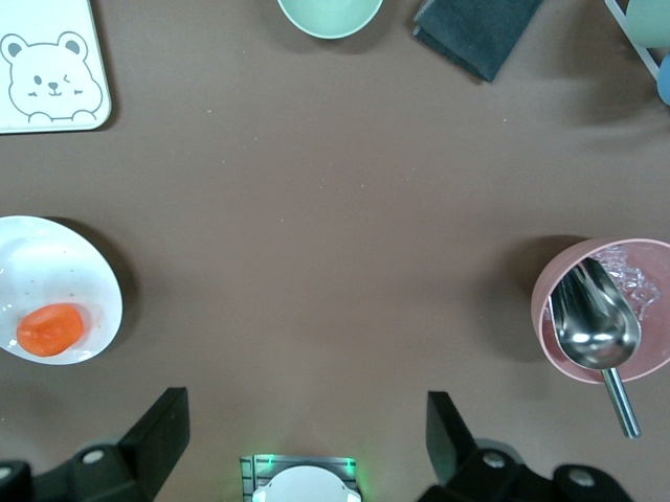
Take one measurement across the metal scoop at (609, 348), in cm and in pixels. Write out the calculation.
Physical size ≈ 8.3 cm
Endpoints: (581, 366), (639, 330)
Size in pixels = sqrt((639 - 581)^2 + (366 - 330)^2) = 68 px
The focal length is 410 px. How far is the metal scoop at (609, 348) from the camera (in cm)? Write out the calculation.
Depth = focal length * physical size / size in pixels = 410 * 8.3 / 68 = 50.0 cm
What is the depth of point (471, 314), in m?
0.593
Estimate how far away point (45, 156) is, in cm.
52.5
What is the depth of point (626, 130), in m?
0.510
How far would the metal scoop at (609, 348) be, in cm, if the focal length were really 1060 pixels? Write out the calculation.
Depth = focal length * physical size / size in pixels = 1060 * 8.3 / 68 = 129.4 cm
